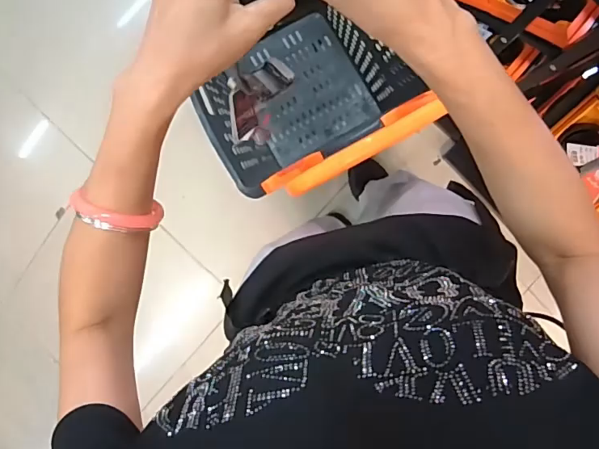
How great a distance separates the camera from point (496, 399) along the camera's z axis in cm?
20.6

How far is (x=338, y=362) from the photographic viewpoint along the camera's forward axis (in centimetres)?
25.6

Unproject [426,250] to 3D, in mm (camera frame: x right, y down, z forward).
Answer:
(115, 22, 441)

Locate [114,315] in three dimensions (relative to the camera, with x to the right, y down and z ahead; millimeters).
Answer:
(-140, 67, 354)

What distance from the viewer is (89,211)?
1.076ft

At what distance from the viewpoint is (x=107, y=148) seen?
31.0 centimetres

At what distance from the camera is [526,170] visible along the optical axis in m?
0.298

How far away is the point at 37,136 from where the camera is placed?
1.381 metres

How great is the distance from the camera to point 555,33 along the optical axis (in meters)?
0.611

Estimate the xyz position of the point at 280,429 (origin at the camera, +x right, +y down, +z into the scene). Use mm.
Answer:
(-9, 96, 221)

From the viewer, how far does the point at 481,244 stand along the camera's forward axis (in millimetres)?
466

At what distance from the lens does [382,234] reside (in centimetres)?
46.5
